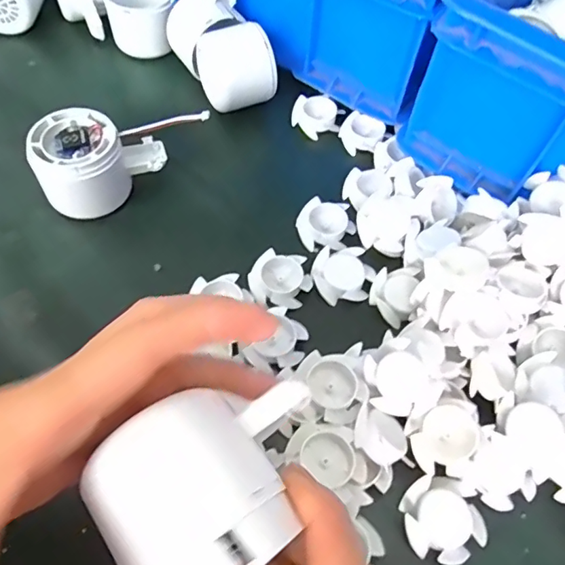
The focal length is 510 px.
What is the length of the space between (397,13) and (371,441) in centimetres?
27.4

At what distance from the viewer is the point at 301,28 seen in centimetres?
40.4

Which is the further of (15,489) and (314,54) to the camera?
(314,54)

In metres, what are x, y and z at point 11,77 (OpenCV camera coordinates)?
(-0.231, -0.175, 0.433)

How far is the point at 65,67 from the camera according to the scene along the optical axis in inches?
17.70

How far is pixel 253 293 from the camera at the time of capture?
327 millimetres

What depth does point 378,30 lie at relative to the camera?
362mm

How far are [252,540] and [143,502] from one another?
0.035m

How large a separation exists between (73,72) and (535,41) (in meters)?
0.369

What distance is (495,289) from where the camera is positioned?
295 mm

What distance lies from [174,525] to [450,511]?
0.165m

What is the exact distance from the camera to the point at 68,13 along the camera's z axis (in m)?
0.456

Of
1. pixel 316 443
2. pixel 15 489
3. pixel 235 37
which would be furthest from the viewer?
pixel 235 37

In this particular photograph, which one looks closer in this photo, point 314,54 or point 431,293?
point 431,293

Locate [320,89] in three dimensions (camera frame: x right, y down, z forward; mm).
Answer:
(31, -159, 420)

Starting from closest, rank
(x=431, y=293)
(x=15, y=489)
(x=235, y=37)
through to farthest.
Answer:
(x=15, y=489)
(x=431, y=293)
(x=235, y=37)

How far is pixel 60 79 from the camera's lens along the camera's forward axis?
0.446 m

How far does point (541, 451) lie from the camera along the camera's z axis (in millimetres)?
268

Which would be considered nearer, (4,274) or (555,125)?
(555,125)

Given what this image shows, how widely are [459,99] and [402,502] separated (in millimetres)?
249

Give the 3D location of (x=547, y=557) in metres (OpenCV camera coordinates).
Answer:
(0.136, 0.141, 0.260)

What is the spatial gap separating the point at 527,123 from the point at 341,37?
158 mm

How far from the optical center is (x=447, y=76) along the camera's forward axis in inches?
12.69
